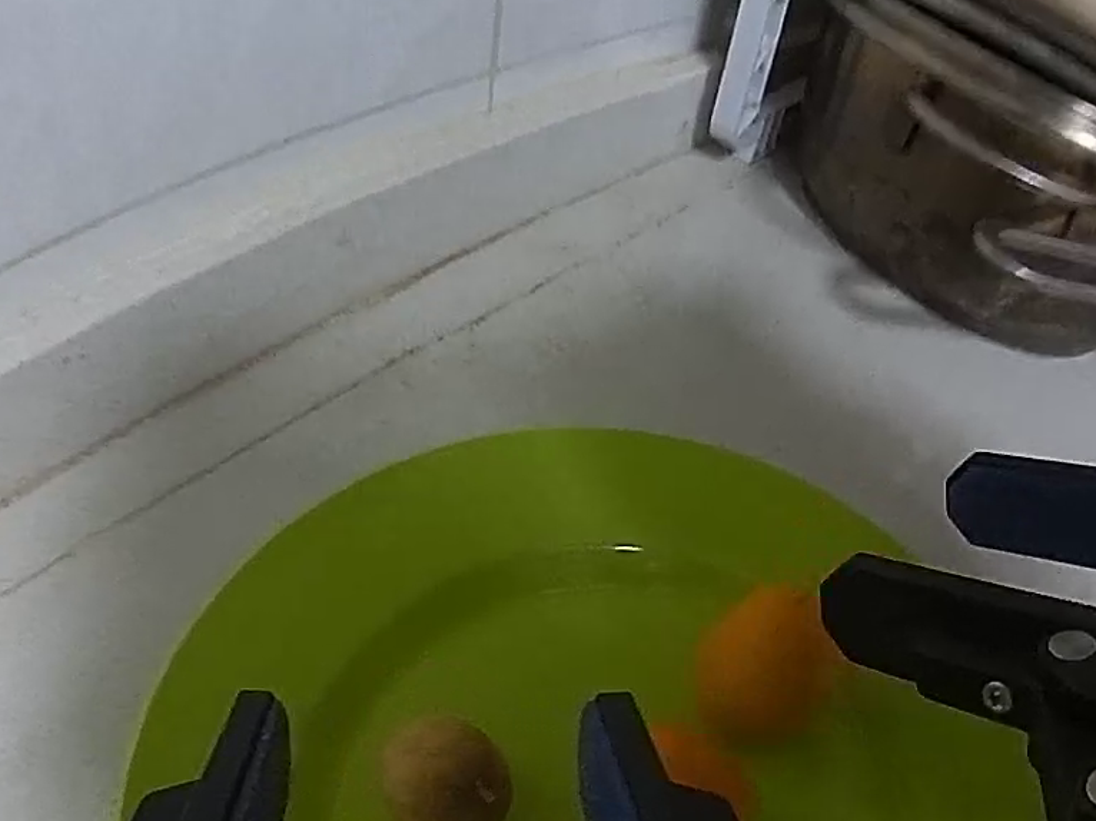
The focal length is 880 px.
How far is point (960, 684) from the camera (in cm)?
10.5
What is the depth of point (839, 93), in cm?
30.8
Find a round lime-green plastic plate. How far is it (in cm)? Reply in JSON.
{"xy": [289, 608], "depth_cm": 20.4}
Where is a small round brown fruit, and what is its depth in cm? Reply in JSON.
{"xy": [445, 780], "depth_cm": 17.0}
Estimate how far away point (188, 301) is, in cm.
24.7
